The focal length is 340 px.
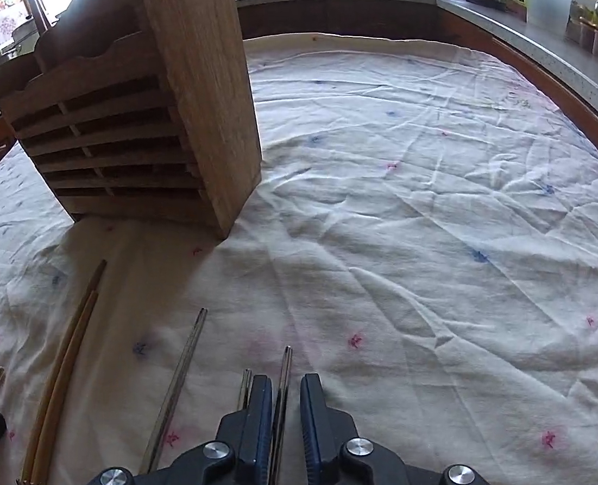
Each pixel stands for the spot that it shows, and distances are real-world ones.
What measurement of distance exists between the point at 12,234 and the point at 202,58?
24.6cm

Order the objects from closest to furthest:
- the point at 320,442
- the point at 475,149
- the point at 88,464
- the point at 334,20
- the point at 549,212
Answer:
the point at 320,442 < the point at 88,464 < the point at 549,212 < the point at 475,149 < the point at 334,20

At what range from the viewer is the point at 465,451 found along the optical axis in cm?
9.4

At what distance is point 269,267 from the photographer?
0.162 metres

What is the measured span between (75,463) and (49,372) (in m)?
0.054

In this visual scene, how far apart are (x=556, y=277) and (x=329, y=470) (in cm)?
15.5

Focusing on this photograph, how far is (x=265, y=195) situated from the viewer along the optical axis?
0.653ft

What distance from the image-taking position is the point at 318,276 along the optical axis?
15.5 centimetres

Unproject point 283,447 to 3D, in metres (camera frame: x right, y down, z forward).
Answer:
(-0.005, 0.073, 0.104)

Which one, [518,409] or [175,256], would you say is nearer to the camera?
[518,409]

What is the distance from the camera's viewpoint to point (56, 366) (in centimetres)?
13.0

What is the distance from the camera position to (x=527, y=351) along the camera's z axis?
0.116 meters

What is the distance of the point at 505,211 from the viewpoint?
0.174 metres

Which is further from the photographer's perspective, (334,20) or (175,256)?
(334,20)

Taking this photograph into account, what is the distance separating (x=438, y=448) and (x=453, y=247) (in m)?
0.099

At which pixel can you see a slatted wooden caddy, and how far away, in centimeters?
[145, 133], 13.8 centimeters

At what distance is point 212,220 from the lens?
0.173 metres

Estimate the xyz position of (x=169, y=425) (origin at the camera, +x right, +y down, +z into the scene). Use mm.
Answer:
(-52, 72, 112)

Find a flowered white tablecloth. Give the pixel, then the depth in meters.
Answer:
[438, 252], 0.158 meters
